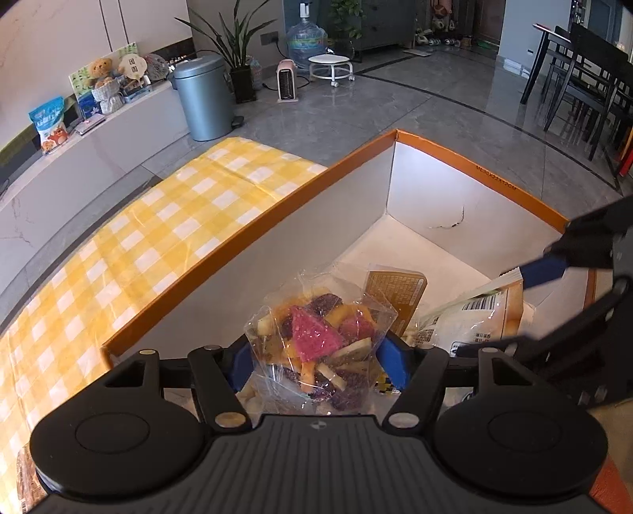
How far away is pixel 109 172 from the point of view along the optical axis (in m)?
1.075

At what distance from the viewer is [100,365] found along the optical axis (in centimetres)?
21.4

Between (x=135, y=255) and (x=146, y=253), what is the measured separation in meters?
0.016

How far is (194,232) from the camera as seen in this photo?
0.310 m

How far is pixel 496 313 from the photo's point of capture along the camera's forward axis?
163 mm

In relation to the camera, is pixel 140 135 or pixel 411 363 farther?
pixel 140 135

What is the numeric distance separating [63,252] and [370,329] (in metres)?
1.328

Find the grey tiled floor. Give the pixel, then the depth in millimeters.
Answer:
(415, 107), 1443 millimeters

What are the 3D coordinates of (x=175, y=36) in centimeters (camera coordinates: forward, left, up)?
(111.0, 76.8, 124.6)

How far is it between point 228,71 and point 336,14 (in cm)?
107.8

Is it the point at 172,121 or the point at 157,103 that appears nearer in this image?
the point at 157,103

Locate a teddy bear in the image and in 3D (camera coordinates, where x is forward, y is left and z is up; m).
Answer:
(101,71), at (0.872, 1.009, 0.906)

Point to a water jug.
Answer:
(307, 40)

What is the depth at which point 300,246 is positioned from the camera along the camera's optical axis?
22.4 centimetres

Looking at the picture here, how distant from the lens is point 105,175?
105.9 cm

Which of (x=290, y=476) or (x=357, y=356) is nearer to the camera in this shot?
(x=290, y=476)

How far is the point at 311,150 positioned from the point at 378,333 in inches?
45.79

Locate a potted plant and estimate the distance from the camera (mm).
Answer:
(237, 51), 1295 mm

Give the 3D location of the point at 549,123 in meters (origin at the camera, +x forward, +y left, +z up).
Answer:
(1.358, -1.601, 0.961)

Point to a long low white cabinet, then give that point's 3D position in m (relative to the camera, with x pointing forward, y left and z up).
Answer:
(99, 158), at (0.992, 0.972, 0.474)

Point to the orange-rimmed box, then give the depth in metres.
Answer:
[495,178], 0.212 metres

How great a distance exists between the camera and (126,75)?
3.206 ft

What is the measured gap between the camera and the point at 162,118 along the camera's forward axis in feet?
3.783
